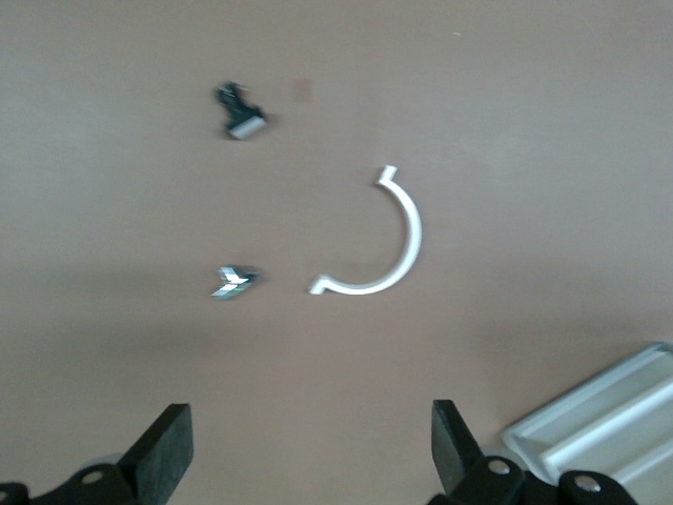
What is the distance between the camera and the spot at pixel (145, 200) (centimetres)? Leave out the unit.
=> 51.7
Range to the spot at pixel (168, 180) (centimetres)? Leave out the unit.
=> 51.6
How far is the spot at pixel (507, 445) from where the picture was taken (centimetres)? Leave out the unit.
=> 60.4
Work out how far the spot at pixel (323, 205) is from the camera's viewpoint. Use centimetres. Leave out the unit.
=> 53.8
distance from camera to the spot at pixel (370, 379) (centimetres)? Leave out the unit.
=> 57.9
Can you tell how far the spot at pixel (257, 350) is from the camera (centimetres)? Leave out the unit.
=> 55.8
